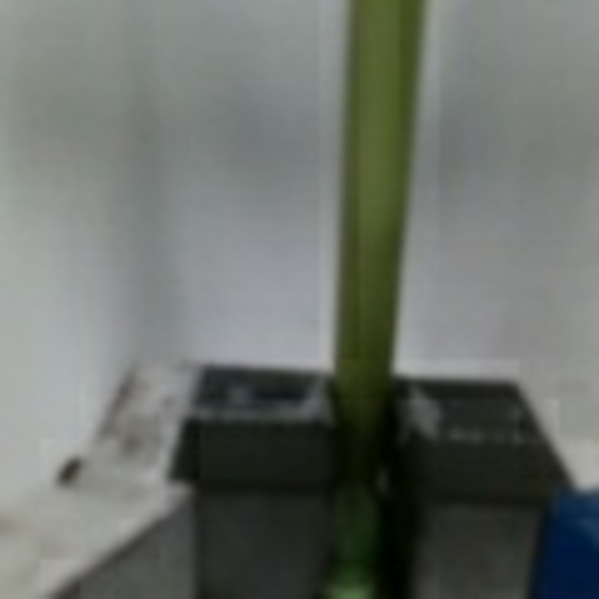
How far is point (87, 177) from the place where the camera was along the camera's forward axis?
0.15 m

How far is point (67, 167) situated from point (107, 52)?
2.4 cm

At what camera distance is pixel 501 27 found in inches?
5.27

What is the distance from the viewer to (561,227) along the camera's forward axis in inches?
6.00

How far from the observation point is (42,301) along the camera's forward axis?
6.39 inches

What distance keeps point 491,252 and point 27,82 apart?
94 millimetres

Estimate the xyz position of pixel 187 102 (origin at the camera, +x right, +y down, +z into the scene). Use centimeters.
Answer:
(-2.5, -4.1, 14.0)

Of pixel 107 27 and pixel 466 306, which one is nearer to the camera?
pixel 107 27

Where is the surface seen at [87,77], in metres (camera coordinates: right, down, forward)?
(-0.043, -0.044, 0.138)

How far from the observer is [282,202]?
150 mm

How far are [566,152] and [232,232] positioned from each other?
2.63 inches

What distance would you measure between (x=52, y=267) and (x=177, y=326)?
0.03 m

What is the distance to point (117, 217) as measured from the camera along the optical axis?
152 mm

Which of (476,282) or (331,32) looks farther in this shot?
(476,282)

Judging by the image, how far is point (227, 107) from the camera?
0.14 meters

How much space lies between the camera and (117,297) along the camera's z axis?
0.16m

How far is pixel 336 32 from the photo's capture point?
134 mm

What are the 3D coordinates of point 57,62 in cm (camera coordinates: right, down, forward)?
(-4.7, -4.6, 13.7)

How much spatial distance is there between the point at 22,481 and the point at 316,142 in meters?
0.12

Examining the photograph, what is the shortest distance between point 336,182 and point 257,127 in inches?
0.73
